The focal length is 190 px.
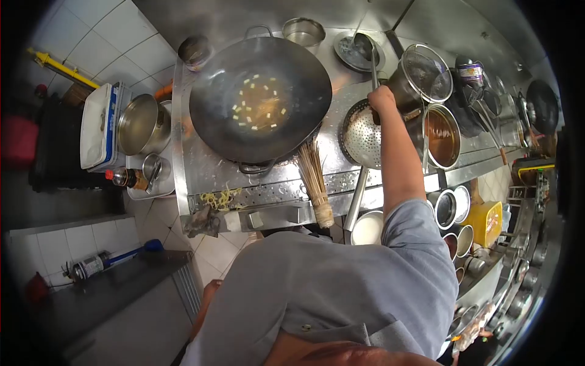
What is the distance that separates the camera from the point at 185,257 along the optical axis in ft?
4.20

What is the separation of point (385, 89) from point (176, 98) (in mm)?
804

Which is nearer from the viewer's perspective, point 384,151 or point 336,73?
point 384,151

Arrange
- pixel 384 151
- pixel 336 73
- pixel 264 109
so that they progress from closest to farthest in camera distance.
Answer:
pixel 384 151
pixel 264 109
pixel 336 73

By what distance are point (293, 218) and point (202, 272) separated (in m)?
1.26

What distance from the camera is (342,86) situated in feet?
2.24

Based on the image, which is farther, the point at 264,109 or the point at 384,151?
the point at 264,109

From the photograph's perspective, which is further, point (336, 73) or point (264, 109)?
point (336, 73)

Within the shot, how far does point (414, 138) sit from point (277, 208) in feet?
1.77

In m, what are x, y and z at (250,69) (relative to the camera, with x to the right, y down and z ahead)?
(-0.123, -0.378, 0.596)

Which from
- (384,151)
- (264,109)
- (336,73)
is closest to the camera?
(384,151)

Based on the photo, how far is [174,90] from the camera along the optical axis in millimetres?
679

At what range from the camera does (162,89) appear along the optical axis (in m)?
0.98

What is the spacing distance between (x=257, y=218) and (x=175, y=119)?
540 mm

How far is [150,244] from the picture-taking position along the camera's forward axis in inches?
51.69

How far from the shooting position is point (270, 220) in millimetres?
633

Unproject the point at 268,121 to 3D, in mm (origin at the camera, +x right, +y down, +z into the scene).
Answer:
(-53, -174, 609)

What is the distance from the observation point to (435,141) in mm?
439

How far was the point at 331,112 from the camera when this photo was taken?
2.232 ft

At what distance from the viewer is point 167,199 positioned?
4.471 feet

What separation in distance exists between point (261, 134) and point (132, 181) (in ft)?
1.87

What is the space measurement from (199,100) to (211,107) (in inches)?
1.87

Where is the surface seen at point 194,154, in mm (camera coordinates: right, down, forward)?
(-365, -77, 694)
